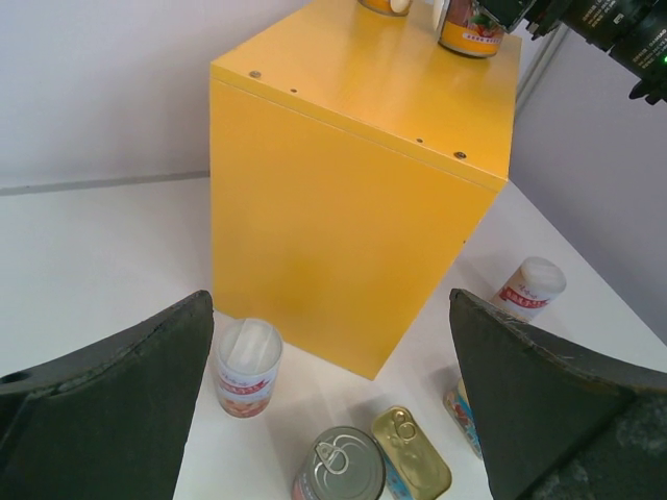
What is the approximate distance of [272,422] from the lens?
48.1cm

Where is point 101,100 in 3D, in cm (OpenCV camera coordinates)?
(-34.9, -22.3, 59.6)

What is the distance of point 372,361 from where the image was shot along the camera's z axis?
50.9 cm

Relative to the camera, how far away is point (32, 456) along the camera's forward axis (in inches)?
2.50

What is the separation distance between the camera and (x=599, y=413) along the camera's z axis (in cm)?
6.3

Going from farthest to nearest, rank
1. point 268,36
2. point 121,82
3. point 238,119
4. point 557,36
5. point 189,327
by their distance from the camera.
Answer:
1. point 557,36
2. point 121,82
3. point 268,36
4. point 238,119
5. point 189,327

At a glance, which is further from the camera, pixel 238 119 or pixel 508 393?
pixel 238 119

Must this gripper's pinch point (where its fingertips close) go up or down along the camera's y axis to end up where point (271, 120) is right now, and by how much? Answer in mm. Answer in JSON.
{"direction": "up", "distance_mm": 122}

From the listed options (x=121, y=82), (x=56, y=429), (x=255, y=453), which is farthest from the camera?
(x=121, y=82)

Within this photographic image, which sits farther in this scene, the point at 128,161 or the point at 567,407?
the point at 128,161

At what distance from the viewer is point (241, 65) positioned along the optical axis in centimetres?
31.3

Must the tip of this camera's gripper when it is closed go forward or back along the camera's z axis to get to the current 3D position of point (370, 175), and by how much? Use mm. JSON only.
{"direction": "forward", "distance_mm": 176}

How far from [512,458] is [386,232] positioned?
271 millimetres

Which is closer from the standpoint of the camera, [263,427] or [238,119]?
[238,119]

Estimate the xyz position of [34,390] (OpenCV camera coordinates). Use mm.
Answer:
(-49, 23, 65)

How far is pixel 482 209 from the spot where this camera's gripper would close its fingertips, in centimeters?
20.3

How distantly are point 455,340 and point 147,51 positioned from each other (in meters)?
0.616

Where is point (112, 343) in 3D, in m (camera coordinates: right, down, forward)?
(-0.054, 0.022, 0.097)

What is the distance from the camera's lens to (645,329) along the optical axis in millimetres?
719

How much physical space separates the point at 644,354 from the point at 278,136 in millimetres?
718

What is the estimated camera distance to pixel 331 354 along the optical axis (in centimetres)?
53.1

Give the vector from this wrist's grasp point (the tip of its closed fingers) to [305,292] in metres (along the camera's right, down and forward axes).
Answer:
(-0.033, 0.028, 0.310)

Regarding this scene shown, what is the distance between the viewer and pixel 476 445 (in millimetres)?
505

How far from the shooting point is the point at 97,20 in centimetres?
51.9

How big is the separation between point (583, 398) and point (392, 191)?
27.0cm

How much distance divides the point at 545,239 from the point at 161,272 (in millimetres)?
729

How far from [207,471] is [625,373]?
462mm
